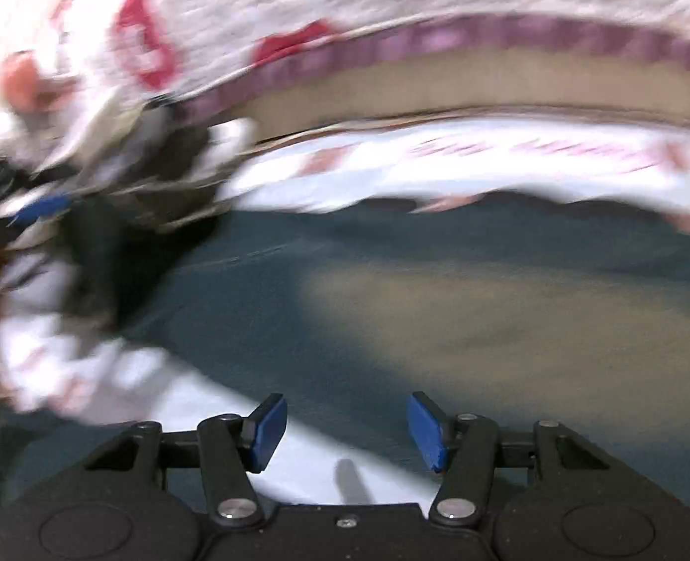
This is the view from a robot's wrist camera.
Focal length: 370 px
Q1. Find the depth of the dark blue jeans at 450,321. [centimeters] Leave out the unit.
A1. 23.2

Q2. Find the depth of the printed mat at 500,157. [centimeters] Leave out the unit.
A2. 34.4

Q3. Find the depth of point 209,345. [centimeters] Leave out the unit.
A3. 30.8

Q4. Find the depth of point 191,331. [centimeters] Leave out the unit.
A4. 33.1

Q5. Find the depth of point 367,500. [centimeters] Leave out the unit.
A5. 17.7

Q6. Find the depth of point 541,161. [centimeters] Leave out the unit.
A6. 31.9

